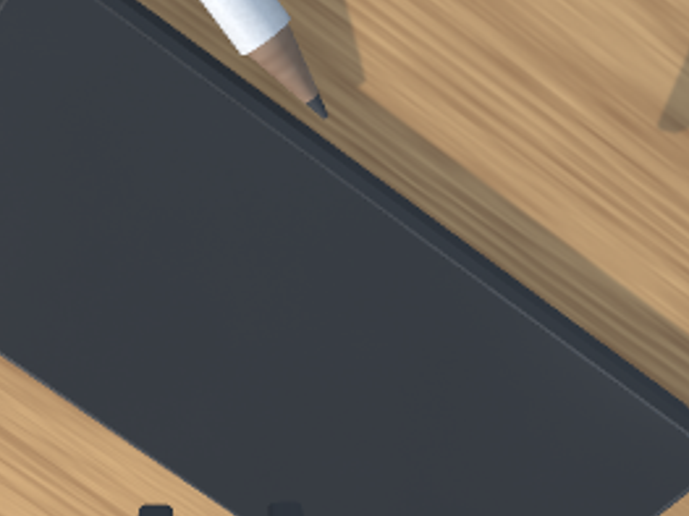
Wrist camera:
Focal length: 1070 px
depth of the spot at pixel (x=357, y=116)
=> ~17.4 centimeters
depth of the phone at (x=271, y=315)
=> ~18.1 centimeters
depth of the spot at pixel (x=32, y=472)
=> ~20.9 centimeters
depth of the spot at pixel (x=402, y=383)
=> ~18.5 centimeters
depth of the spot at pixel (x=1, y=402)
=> ~20.2 centimeters
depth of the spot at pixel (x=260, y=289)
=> ~17.9 centimeters
